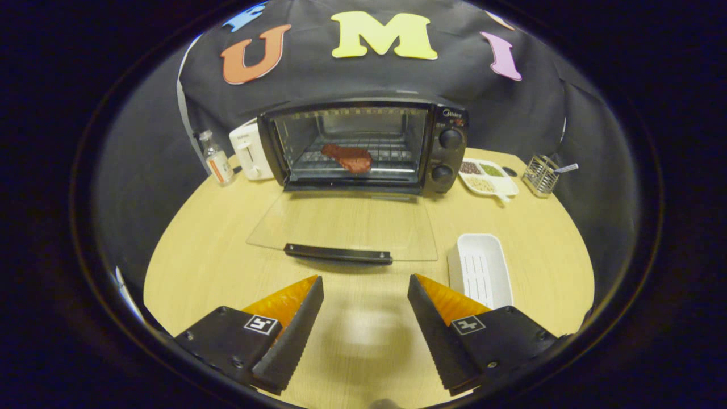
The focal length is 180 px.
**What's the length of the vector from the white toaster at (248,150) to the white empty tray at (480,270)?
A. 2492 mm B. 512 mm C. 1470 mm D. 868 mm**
B. 512 mm

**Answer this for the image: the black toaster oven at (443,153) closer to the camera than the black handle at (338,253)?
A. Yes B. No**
B. No

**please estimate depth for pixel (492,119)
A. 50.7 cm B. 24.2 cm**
A. 50.7 cm

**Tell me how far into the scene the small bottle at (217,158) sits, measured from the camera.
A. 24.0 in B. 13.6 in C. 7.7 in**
B. 13.6 in

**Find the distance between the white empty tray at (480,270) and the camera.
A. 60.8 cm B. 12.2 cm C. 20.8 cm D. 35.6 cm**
C. 20.8 cm

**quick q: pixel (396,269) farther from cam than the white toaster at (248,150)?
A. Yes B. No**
B. No

